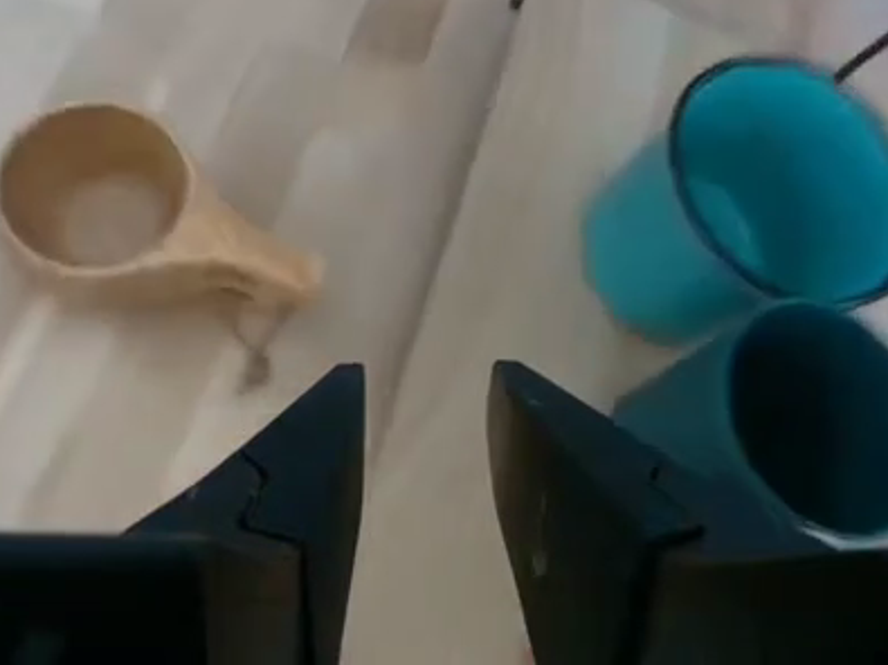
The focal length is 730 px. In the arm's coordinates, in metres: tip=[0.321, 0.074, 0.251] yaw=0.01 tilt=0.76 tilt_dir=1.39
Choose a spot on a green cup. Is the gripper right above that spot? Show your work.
Green cup: at (785, 410)
Spot straight below the gripper: (287, 514)
Gap right in the picture ≈ 0.188 m
Gap up in the picture ≈ 0.033 m
Picture right, in the arm's axes = (cos(yaw), sin(yaw)) = (cos(0.01), sin(0.01)) = (1.000, 0.010)
Picture up, in the arm's axes = (-sin(yaw), cos(yaw)) = (-0.010, 1.000)
Move = gap right · picture right + gap up · picture up = 0.188 · (1.000, 0.010) + 0.033 · (-0.010, 1.000) = (0.188, 0.035) m
Goal = tip + move = (0.321, 0.074) + (0.188, 0.035) = (0.509, 0.109) m
Distance to move = √(0.188² + 0.035²) = 0.191 m
Lined up (within 0.02 m)? 0.191 ≥ 0.02, so no
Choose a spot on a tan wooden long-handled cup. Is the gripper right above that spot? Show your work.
Tan wooden long-handled cup: at (124, 234)
Spot straight below the gripper: (287, 514)
Gap right in the picture ≈ -0.091 m
Gap up in the picture ≈ 0.137 m
Picture right, in the arm's axes = (cos(yaw), sin(yaw)) = (cos(0.01), sin(0.01)) = (1.000, 0.010)
Picture up, in the arm's axes = (-sin(yaw), cos(yaw)) = (-0.010, 1.000)
Move = gap right · picture right + gap up · picture up = -0.091 · (1.000, 0.010) + 0.137 · (-0.010, 1.000) = (-0.092, 0.136) m
Goal = tip + move = (0.321, 0.074) + (-0.092, 0.136) = (0.229, 0.210) m
Distance to move = √((-0.092)² + 0.136²) = 0.164 m
Lined up (within 0.02 m)? 0.164 ≥ 0.02, so no
